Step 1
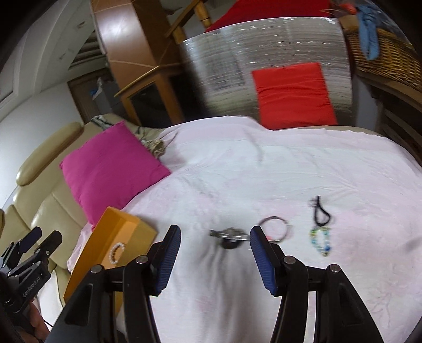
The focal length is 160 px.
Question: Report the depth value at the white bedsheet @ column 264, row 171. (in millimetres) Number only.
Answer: 429

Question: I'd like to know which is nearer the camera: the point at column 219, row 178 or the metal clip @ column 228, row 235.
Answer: metal clip @ column 228, row 235

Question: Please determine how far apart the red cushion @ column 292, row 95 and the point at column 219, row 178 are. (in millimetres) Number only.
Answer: 589

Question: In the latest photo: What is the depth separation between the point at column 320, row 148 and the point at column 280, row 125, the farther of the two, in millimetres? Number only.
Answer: 258

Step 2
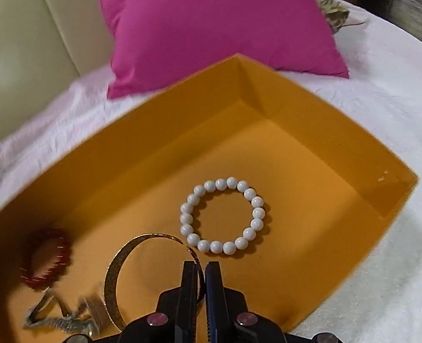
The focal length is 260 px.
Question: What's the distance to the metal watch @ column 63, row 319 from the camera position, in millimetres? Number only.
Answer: 156

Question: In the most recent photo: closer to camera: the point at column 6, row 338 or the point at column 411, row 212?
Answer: point at column 6, row 338

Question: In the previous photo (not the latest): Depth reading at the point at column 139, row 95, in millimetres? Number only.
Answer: 861

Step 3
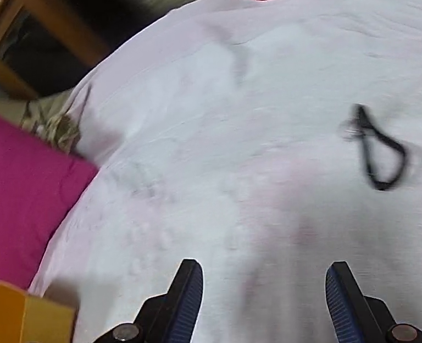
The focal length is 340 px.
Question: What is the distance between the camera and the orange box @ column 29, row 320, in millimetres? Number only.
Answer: 305

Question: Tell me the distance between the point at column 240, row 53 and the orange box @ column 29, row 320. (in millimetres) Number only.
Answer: 438

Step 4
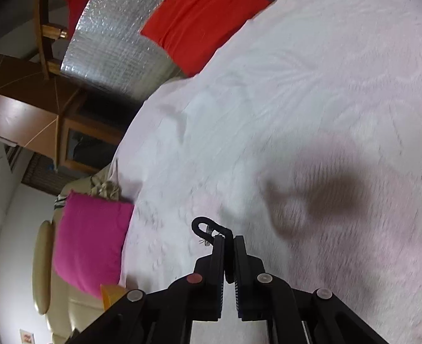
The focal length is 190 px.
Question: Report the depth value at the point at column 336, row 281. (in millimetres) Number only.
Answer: 92

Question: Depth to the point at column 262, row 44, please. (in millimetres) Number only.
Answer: 273

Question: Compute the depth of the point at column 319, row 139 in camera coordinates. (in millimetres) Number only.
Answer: 137

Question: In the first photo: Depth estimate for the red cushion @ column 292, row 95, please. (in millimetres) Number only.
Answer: 640

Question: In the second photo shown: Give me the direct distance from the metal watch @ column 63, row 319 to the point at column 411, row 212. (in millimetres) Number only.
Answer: 335

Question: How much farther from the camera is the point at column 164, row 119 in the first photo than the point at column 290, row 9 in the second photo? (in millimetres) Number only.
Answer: 630

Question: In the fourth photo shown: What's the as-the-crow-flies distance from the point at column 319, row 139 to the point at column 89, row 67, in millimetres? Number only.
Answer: 1064

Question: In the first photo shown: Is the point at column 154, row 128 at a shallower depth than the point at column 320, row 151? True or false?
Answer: False.

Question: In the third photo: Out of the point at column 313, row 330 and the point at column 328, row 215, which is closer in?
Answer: point at column 313, row 330

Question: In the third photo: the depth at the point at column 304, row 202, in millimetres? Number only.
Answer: 240

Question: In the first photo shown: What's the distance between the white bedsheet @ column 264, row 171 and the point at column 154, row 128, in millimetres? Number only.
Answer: 804

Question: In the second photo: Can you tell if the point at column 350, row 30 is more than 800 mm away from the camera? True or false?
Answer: False.

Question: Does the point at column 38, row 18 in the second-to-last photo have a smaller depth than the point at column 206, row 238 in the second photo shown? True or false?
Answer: False.

